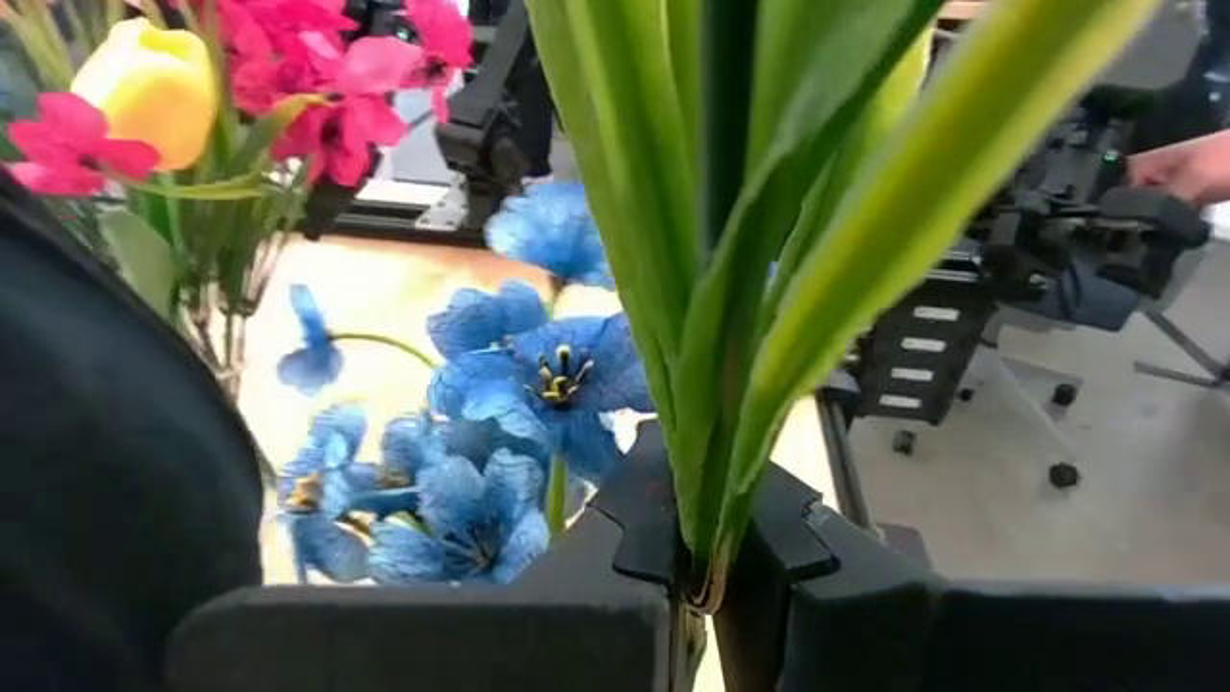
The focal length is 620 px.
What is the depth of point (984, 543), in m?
1.458
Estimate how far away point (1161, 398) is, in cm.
198.3
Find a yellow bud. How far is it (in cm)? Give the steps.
Position in the image: (147, 79)
Endpoints: (122, 137), (194, 35)
Size in the image = sqrt((194 - 122)^2 + (137 - 35)^2) = 125 px
True size ≈ 3.7 cm
Depth = focal length * true size / size in the image = 620 * 3.7 / 125 = 18.4 cm
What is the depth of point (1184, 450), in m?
1.778
